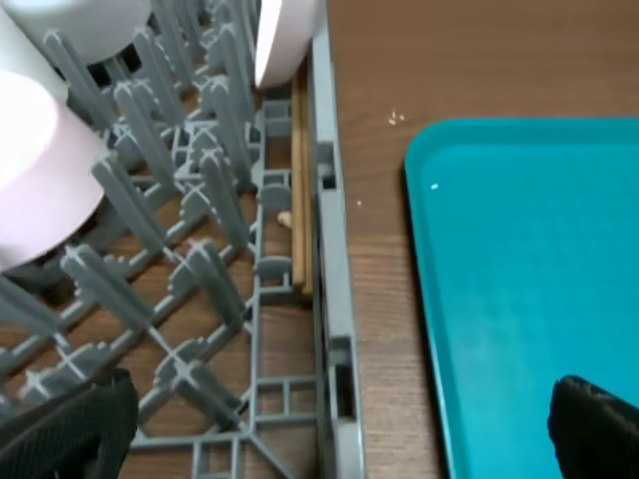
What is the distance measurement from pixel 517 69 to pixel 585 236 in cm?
17.7

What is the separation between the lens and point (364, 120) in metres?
0.35

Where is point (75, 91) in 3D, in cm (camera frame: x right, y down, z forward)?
(-16.4, -10.0, 30.1)

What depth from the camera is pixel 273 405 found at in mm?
231

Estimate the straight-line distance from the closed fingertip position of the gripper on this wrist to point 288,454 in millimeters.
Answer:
146

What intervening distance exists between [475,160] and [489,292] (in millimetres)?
109

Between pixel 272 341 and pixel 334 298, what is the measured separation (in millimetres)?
103

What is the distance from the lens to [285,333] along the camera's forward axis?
0.26 metres

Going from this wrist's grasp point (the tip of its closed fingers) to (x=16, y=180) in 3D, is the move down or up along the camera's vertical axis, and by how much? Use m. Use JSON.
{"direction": "up", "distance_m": 0.061}

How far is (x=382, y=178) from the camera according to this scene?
314 mm

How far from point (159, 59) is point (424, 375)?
0.834 feet

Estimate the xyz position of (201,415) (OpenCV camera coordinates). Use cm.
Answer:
(-6.2, 9.3, 23.0)

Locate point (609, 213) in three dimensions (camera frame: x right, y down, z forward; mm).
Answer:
(204, -18, 290)

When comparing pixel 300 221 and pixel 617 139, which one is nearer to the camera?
pixel 300 221

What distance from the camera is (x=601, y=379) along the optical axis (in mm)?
234

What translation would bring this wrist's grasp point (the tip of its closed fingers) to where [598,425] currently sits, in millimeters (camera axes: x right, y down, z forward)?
(46, 0, -20)

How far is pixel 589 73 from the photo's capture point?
0.37 metres

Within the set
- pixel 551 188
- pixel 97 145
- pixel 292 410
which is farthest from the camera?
pixel 551 188

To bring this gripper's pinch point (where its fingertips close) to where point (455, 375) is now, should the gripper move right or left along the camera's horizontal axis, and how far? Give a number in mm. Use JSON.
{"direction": "right", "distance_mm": 72}

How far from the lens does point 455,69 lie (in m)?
0.38

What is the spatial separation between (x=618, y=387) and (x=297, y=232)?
20.3cm

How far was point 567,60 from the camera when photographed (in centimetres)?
38.1

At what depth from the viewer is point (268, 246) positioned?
0.29 meters

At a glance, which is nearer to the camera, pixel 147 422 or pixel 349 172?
pixel 147 422

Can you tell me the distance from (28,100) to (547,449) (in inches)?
12.73

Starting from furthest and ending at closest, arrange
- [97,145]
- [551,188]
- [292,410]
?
[551,188]
[97,145]
[292,410]
